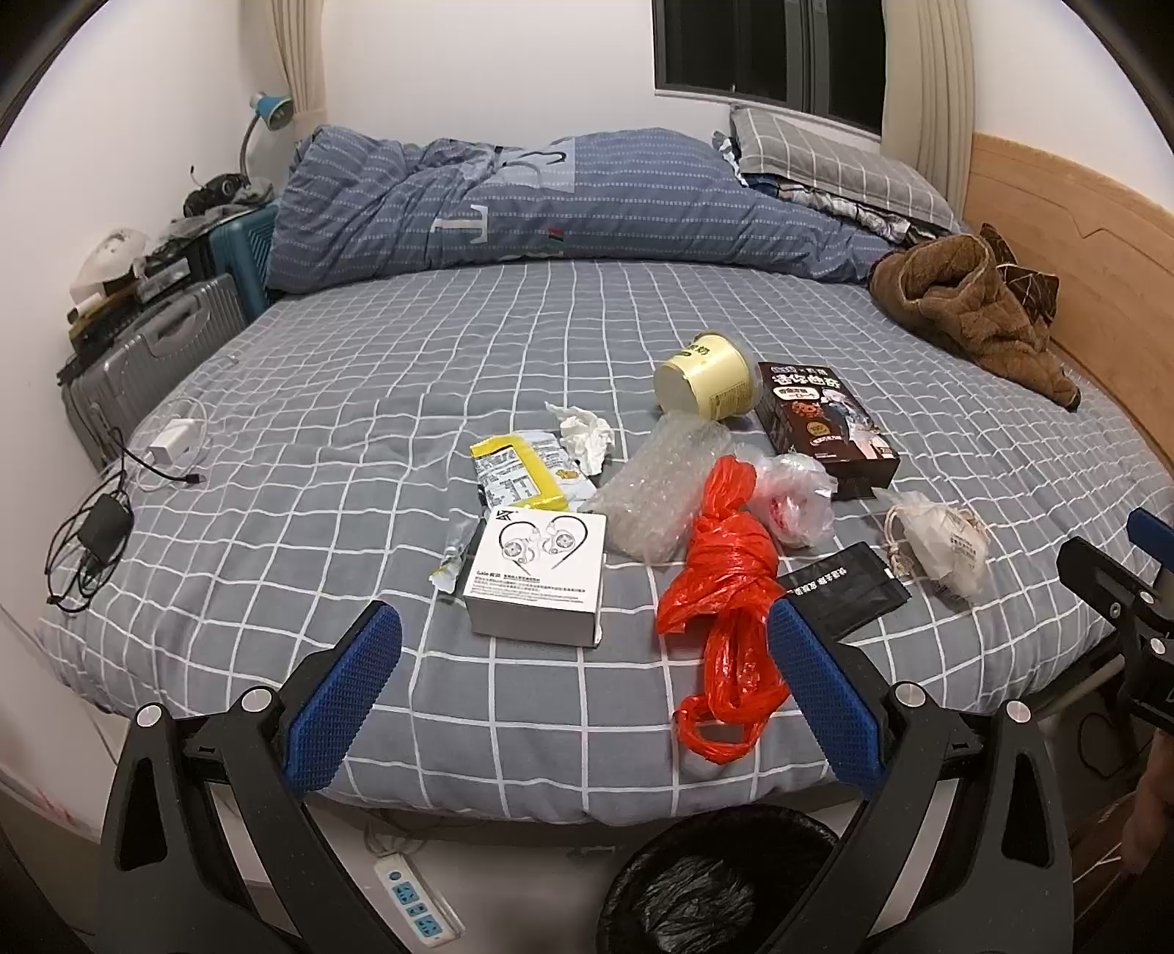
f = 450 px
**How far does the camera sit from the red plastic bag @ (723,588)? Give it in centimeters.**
roughly 22.6 cm

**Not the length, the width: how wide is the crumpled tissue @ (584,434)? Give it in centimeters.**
roughly 4.0 cm

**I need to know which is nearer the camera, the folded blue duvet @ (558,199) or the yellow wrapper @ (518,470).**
the yellow wrapper

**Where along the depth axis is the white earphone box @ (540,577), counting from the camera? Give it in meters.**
roughly 0.235 m

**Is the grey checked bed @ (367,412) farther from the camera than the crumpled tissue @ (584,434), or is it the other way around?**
the grey checked bed

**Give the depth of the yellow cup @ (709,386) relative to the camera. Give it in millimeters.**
roughly 361 mm

